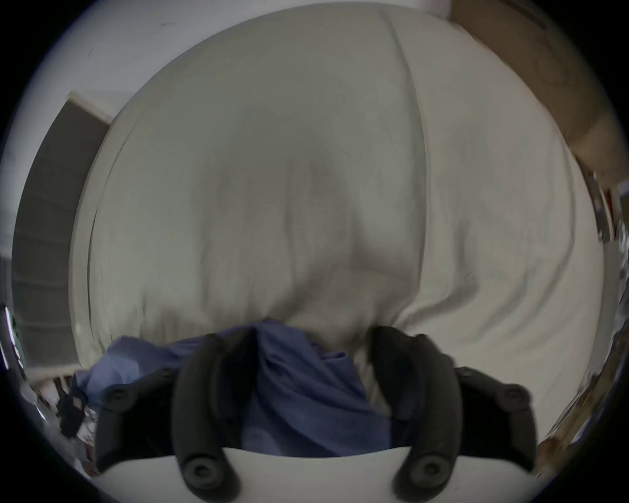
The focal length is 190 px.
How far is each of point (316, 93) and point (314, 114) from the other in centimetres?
2.8

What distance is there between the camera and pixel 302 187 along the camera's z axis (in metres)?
0.113

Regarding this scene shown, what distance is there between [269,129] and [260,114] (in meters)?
0.024

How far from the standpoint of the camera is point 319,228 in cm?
11.2

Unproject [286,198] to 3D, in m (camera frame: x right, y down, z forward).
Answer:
(-0.018, -0.034, 0.113)

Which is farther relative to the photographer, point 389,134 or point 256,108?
point 256,108

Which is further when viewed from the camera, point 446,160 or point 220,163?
point 220,163

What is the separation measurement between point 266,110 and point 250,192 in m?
0.074

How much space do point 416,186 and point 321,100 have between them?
97 mm

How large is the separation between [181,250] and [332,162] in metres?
0.124

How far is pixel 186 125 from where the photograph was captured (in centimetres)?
13.8

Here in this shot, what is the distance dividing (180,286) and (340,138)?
15.6cm

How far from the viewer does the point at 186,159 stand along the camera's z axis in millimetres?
128

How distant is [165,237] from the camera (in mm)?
120

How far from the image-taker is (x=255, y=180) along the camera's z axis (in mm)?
115

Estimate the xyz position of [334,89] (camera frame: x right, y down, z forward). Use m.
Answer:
(0.016, -0.130, 0.112)

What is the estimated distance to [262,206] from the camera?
115 mm

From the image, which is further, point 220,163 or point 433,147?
point 220,163

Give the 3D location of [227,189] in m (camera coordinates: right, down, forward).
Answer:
(-0.060, -0.044, 0.116)

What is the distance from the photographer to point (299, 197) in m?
0.113

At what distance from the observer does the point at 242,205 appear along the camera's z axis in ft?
0.379
